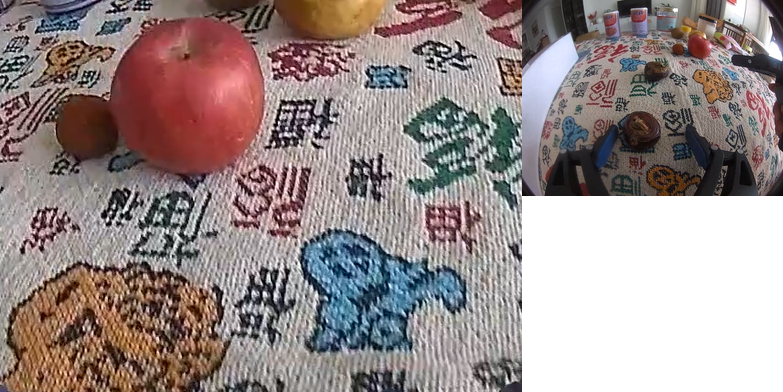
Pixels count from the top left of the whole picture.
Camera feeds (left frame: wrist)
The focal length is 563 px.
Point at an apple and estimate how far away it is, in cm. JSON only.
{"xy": [188, 106], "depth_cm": 20.8}
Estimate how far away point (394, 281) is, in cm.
18.9
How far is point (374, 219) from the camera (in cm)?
21.0
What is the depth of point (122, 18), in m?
0.37
